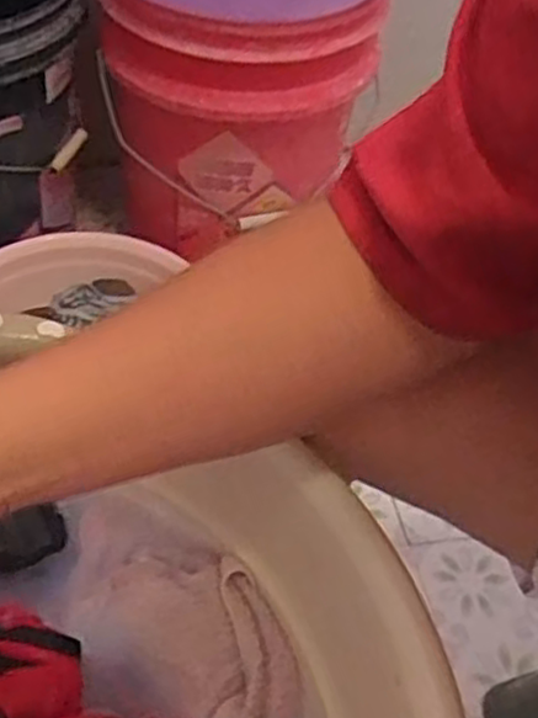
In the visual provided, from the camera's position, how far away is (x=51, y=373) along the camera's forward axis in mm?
293

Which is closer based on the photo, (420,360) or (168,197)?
(420,360)

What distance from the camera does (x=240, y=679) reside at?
16.33 inches

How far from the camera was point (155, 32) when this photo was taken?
2.627ft

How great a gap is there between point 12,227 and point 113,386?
0.732 metres

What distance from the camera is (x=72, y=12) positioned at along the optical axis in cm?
82.9

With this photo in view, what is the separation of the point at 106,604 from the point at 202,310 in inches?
7.99

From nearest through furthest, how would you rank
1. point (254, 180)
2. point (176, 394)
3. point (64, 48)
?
1. point (176, 394)
2. point (64, 48)
3. point (254, 180)

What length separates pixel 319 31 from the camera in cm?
82.3

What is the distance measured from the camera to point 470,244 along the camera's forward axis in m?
0.289

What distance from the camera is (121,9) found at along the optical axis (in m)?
0.784

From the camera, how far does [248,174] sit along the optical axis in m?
0.934

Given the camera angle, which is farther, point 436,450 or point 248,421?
point 436,450

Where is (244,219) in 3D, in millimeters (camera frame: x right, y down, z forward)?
(-30, -165, 988)

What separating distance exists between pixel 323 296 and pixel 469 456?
128 mm

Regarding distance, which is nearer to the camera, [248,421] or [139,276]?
[248,421]

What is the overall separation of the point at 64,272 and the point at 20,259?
5.8cm

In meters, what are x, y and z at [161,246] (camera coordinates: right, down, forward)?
(-0.132, -0.138, 1.017)

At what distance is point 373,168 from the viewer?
325 mm

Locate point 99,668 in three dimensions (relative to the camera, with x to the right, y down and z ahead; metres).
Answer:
(-0.086, 0.155, 0.417)

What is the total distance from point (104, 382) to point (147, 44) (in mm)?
617

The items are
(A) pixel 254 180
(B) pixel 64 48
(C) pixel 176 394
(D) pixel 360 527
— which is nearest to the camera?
(C) pixel 176 394

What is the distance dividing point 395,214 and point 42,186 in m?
0.734
